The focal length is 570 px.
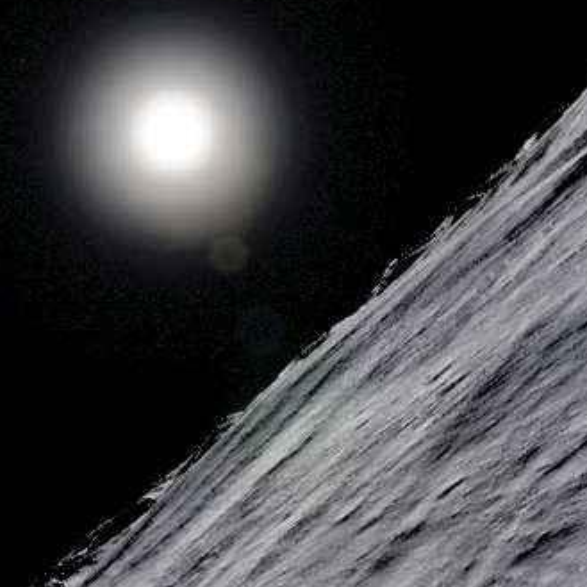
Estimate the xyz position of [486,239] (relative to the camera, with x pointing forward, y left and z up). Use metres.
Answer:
(47.93, -15.40, 4.30)

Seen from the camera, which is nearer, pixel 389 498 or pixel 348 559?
pixel 348 559

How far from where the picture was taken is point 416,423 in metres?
19.7

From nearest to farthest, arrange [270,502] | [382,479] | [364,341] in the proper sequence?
1. [382,479]
2. [270,502]
3. [364,341]

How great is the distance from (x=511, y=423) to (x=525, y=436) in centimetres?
116

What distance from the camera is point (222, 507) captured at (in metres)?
41.9

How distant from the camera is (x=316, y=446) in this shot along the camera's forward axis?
32017mm

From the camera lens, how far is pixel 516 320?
20811mm

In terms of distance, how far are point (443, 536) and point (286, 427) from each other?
42187 millimetres

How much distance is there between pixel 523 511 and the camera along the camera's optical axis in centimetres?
968

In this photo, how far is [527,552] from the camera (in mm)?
8640

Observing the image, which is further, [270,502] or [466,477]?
[270,502]

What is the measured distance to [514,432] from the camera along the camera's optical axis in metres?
12.7

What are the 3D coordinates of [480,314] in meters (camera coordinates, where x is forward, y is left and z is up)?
(26.71, -8.34, -0.99)

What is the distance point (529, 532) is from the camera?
9.04 meters

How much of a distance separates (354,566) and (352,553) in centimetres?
75

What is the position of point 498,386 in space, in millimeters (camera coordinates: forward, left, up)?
(16272, -5545, -2561)

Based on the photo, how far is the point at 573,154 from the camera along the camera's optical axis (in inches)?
2473

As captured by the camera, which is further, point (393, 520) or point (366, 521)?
point (366, 521)

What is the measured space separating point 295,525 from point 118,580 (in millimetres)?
38561

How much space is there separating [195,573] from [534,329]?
63.8 ft

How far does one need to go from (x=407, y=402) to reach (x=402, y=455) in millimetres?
6035

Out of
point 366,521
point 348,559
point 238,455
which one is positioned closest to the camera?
point 348,559
